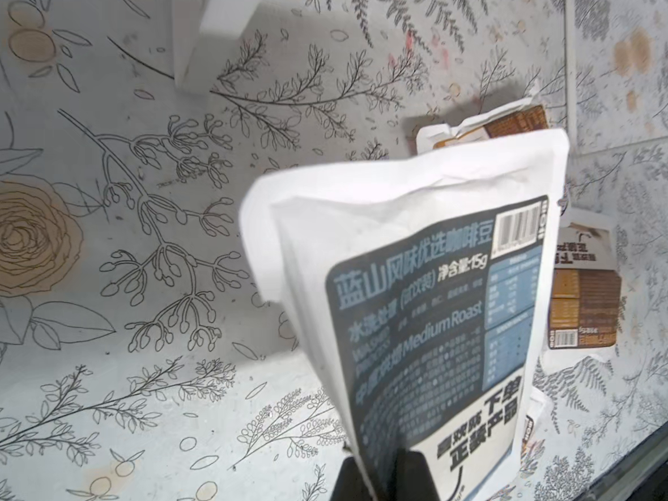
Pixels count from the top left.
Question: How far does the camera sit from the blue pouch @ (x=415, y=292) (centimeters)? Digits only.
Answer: 8.7

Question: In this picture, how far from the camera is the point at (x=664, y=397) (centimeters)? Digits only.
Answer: 37.4

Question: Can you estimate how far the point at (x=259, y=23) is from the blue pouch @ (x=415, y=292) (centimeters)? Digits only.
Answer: 16.0

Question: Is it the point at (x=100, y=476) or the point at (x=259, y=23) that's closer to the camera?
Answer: point at (x=100, y=476)

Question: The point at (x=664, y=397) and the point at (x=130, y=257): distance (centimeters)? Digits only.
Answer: 50.7

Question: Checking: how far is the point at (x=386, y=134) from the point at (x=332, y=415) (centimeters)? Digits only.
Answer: 14.8

